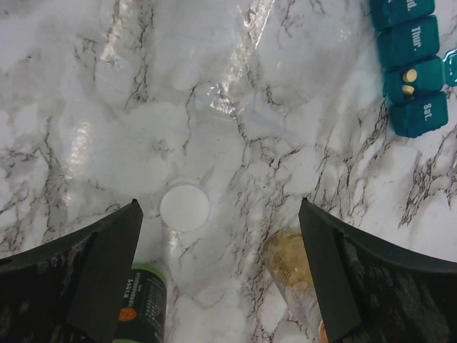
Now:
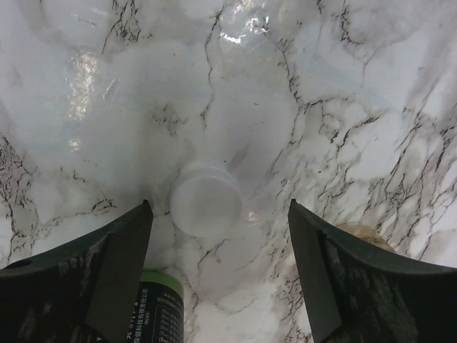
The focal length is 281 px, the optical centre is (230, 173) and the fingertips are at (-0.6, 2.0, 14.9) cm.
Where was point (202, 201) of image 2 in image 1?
[182, 203]
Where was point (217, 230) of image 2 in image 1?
[194, 230]
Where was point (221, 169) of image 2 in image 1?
[196, 183]
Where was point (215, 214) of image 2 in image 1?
[191, 214]
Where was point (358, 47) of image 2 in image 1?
[279, 107]
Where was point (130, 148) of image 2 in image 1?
[135, 167]
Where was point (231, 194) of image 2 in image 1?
[203, 201]
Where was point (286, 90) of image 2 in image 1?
[236, 131]
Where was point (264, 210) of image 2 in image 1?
[227, 215]
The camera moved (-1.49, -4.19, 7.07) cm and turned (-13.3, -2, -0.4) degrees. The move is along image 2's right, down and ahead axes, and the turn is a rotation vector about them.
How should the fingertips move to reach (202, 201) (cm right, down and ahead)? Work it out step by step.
In image 1: (182, 203)
Lens distortion: small
Corrected for the turn = (182, 203) rotated by (13.3, 2, 0.4) degrees = (192, 137)
Shift in y = 137 - 201 = -64 px
Pixels from centre = 137 - 173 = -36 px
Depth = (focal length * move down - pixels from centre * move ahead) / shift = (281 * (-4.19) - (-36) * 7.07) / (-64) = (-1177.39 - (-254.52)) / (-64) = -922.87 / (-64) = 14.4 cm
Right of the camera = (x - centre x) * depth / focal length = (202 - 230) * 14.4 / 281 = -1.4 cm
Down from the camera = (y - centre y) * depth / focal length = (201 - 173) * 14.4 / 281 = 1.4 cm
Offset = (right, down, depth) - fingertips = (-1.4, 1.4, 14.4) - (-0.6, 2.0, 14.9) = (-0.8, -0.6, -0.5) cm
Between the fingers? yes
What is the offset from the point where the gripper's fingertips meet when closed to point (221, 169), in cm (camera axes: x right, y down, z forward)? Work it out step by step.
In image 1: (196, 183)
Lens distortion: small
Corrected for the turn = (196, 183) rotated by (13.3, 2, 0.4) degrees = (206, 117)
Shift in y = 117 - 169 = -52 px
Pixels from centre = 117 - 173 = -56 px
Depth = (focal length * move down - pixels from centre * move ahead) / shift = (281 * (-4.19) - (-56) * 7.07) / (-52) = (-1177.39 - (-395.92)) / (-52) = -781.47 / (-52) = 15.0 cm
Right of the camera = (x - centre x) * depth / focal length = (221 - 230) * 15.0 / 281 = -0.5 cm
Down from the camera = (y - centre y) * depth / focal length = (169 - 173) * 15.0 / 281 = -0.2 cm
Offset = (right, down, depth) - fingertips = (-0.5, -0.2, 15.0) - (-0.6, 2.0, 14.9) = (0.1, -2.2, 0.1) cm
Between the fingers? no
